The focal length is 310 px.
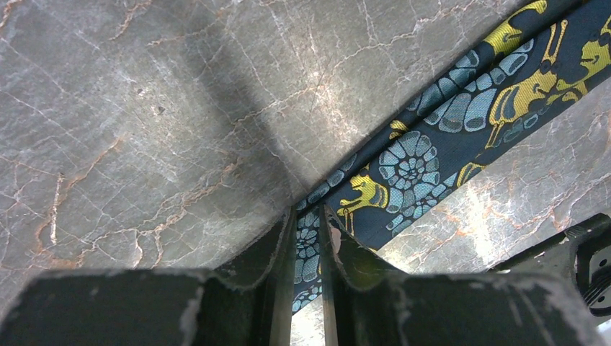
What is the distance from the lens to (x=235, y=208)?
0.15 m

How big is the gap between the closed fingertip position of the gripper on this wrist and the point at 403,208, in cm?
5.1

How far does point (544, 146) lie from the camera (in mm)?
172

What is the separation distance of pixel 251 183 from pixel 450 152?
9.7 cm

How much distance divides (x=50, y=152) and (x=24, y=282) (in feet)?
0.21

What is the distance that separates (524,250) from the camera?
206 millimetres

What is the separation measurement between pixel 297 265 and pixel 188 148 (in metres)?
0.08

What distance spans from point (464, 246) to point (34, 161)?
0.22 metres

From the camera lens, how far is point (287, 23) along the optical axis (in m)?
0.12

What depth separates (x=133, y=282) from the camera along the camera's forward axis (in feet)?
0.11

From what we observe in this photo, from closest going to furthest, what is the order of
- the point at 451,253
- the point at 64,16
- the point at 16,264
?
the point at 64,16
the point at 16,264
the point at 451,253

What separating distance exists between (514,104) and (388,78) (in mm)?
63

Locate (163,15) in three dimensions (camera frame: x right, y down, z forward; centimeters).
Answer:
(-5.2, -5.6, 11.0)

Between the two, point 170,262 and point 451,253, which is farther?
point 451,253

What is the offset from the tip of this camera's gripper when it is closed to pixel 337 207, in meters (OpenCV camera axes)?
(0.015, -0.002, 0.004)

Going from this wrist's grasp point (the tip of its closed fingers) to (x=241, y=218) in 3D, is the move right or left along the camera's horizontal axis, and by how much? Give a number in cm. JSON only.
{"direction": "left", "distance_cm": 3.1}

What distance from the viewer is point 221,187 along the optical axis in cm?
14.0

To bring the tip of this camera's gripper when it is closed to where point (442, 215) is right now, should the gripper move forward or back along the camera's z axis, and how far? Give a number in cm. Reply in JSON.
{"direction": "forward", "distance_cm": 2.6}

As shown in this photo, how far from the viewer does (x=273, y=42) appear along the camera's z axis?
0.12 meters

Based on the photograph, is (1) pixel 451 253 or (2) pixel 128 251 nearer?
(2) pixel 128 251

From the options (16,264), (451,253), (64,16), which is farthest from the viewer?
(451,253)

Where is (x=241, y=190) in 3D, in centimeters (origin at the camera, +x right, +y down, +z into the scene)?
(-3.1, 0.8, 14.3)

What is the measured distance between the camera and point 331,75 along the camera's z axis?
13.1cm

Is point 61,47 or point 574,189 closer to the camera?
point 61,47

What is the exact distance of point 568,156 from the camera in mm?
179

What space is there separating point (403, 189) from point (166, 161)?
0.363 ft

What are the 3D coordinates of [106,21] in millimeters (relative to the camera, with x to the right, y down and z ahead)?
(-70, -53, 107)
